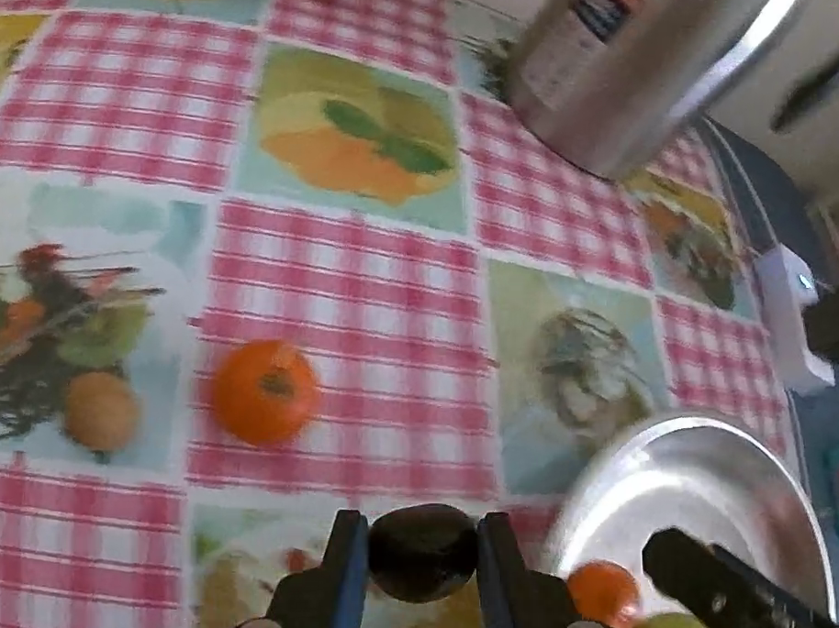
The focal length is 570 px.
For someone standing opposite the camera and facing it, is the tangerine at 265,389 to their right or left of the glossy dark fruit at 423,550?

right

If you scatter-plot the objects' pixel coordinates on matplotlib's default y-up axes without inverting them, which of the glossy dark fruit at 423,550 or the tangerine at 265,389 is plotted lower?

the tangerine

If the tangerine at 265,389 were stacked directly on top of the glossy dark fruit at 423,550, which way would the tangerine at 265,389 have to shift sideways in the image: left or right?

right

